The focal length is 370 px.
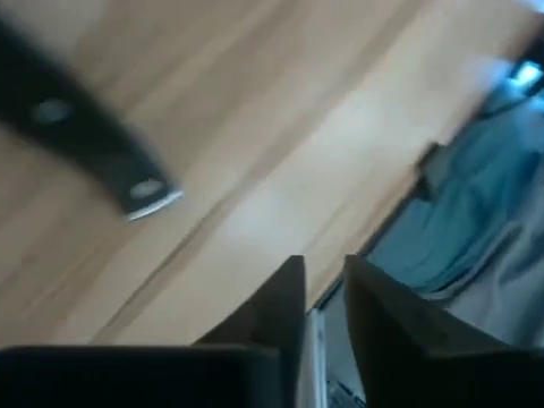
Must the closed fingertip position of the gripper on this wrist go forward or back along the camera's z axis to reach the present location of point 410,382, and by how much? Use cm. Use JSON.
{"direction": "back", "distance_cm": 5.0}

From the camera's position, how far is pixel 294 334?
0.06 metres

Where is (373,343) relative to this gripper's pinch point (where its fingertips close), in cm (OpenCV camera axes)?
(0.4, 0.9, -3.2)

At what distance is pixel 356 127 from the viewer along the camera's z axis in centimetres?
22.5

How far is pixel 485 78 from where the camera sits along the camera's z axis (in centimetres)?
31.2

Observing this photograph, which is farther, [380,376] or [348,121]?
[348,121]

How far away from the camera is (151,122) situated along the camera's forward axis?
0.464 feet

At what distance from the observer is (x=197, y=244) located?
187 mm

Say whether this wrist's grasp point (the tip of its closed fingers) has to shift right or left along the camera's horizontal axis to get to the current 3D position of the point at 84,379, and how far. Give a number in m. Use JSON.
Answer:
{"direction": "left", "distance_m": 0.035}

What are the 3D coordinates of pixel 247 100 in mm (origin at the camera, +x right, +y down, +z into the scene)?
(-11, -46, 165)

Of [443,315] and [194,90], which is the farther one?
[194,90]

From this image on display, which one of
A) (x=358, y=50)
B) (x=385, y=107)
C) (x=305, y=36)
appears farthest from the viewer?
(x=385, y=107)

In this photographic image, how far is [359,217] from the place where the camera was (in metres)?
0.28

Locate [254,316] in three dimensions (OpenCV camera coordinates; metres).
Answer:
(-0.003, 0.021, 0.067)

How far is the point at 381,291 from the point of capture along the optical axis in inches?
3.08

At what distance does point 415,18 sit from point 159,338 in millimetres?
234

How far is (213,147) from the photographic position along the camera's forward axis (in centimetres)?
16.5

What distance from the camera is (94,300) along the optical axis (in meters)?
0.16

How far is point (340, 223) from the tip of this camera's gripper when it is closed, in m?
0.16

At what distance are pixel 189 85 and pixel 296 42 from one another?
0.06m

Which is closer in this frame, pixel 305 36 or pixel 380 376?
pixel 380 376

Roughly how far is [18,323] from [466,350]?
159 mm

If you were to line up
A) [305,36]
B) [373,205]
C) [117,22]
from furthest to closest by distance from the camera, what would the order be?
[373,205], [305,36], [117,22]

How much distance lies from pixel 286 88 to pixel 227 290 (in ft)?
0.39

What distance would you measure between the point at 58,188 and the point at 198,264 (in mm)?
81

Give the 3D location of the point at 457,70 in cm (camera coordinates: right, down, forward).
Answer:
(14.3, -10.3, 27.3)

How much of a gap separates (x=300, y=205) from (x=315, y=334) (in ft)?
0.35
